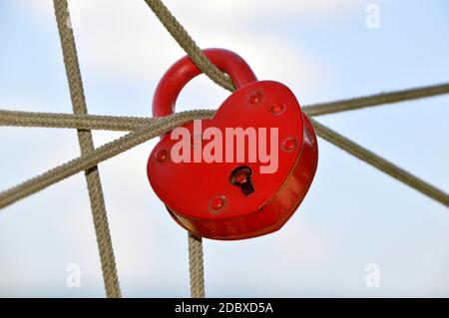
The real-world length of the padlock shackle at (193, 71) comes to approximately 4.5 centimetres.
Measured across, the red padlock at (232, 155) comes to 7.0 centimetres.
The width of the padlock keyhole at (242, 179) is 0.9 centimetres.
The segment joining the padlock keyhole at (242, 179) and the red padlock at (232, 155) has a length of 1.5 centimetres.
